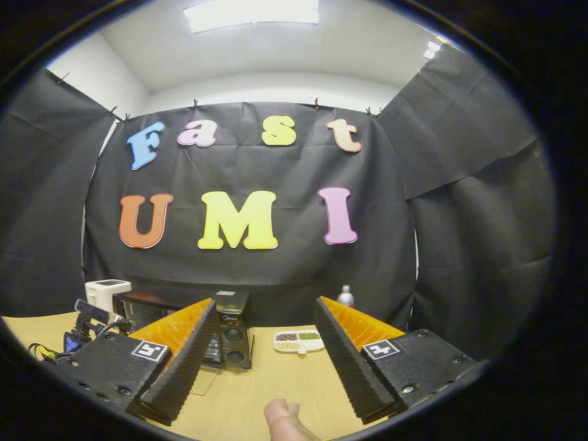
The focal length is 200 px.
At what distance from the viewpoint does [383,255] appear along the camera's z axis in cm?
87.2

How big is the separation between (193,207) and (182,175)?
208 millimetres

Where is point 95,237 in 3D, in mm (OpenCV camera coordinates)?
(-934, 91, 572)

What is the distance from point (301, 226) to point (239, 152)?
1.689 feet

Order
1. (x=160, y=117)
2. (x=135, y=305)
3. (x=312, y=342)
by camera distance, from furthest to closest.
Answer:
(x=160, y=117) → (x=312, y=342) → (x=135, y=305)

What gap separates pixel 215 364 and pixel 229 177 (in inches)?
33.03

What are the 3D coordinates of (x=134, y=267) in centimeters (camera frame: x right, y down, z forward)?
(-71.5, 24.5, 65.2)

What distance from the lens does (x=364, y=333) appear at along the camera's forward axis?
3.63 inches

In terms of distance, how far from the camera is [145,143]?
77.5 centimetres

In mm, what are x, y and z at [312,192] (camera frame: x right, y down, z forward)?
(87, -150, 910)

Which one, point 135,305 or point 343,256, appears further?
point 343,256

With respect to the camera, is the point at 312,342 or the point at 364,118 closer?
the point at 312,342

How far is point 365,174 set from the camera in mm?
963

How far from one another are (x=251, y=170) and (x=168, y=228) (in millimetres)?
497

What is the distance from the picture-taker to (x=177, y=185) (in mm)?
802

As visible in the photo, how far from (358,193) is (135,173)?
3.742 ft

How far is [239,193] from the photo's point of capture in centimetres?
85.4

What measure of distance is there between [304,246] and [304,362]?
20.91 inches

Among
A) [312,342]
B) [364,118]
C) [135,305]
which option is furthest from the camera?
[364,118]

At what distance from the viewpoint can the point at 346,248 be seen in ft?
2.813

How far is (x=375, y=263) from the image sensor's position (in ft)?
2.818

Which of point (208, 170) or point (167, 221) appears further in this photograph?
point (208, 170)

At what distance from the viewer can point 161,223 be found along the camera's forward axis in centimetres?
73.8
